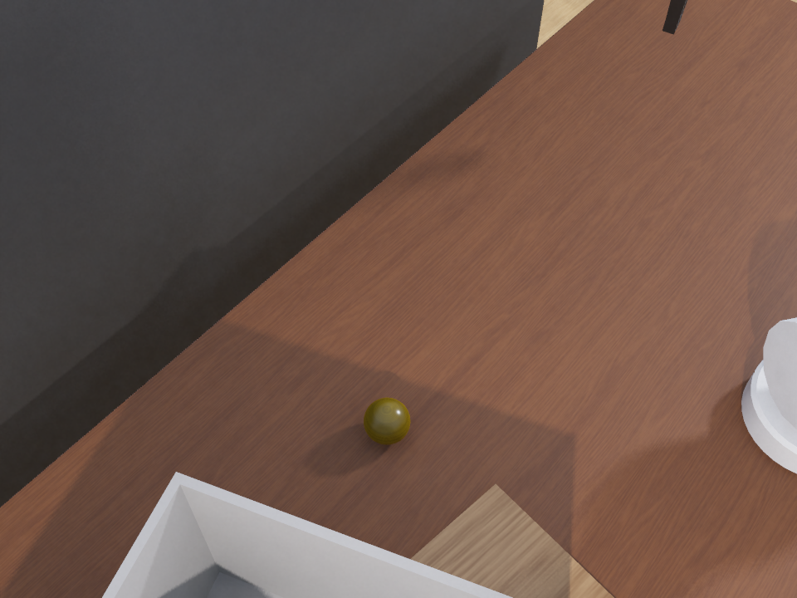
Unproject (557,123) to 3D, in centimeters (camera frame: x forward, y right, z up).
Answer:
(106.7, 19.6, 21.6)

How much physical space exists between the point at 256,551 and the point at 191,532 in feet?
0.164

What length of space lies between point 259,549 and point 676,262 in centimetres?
54.7

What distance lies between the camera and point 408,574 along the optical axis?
0.558 m

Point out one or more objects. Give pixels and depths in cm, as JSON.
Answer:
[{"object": "ball", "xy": [387, 421], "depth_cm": 76.8}]

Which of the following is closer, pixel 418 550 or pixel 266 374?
pixel 418 550

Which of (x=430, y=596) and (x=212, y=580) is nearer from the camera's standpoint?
(x=430, y=596)

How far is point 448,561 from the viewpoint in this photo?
72.9 centimetres

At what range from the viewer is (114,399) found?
1.126 meters

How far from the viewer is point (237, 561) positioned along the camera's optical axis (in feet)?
2.226

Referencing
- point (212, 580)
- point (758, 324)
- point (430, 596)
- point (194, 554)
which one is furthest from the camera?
point (758, 324)

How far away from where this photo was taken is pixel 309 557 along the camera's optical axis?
605mm

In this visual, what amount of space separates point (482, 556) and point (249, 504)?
24.3 cm

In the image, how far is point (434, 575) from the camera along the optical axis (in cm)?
55.0

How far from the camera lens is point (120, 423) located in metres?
0.811

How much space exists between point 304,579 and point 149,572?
4.72 inches

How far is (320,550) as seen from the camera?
584 mm

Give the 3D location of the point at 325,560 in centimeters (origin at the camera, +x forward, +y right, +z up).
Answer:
(59.7, -5.1, -18.0)
